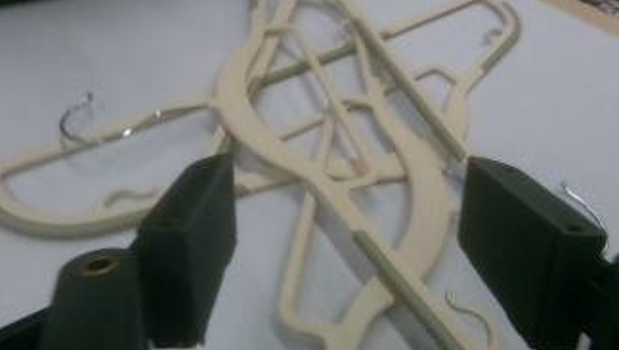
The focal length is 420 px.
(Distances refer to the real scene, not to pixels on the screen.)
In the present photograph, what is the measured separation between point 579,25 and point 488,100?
0.171m

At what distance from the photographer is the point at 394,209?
0.712ft

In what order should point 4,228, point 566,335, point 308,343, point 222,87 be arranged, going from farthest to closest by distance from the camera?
point 222,87
point 4,228
point 308,343
point 566,335

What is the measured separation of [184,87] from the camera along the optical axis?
0.874 feet

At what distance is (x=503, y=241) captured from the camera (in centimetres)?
8.4

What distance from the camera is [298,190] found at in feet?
0.718

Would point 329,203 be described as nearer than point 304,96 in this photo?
Yes

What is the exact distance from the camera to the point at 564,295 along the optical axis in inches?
2.82

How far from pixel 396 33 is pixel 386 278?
221 mm

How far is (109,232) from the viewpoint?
0.637 feet

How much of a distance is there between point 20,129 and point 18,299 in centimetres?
10.7

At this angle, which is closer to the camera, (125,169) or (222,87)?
(125,169)

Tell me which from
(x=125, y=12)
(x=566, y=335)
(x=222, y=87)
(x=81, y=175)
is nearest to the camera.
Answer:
(x=566, y=335)

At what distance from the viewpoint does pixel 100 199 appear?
202mm

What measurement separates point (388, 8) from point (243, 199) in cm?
24.0

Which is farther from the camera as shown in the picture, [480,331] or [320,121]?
[320,121]

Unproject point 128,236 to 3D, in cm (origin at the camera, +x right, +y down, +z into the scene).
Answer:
(-8.4, 2.8, 19.4)

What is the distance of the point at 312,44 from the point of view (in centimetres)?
31.1

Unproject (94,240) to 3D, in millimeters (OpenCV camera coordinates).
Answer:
(-99, 30, 192)

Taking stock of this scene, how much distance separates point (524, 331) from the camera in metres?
0.078

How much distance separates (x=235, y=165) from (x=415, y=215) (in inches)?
3.86

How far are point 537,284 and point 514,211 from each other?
0.014m

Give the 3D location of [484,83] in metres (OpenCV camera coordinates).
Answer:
(0.127, -0.067, 0.297)
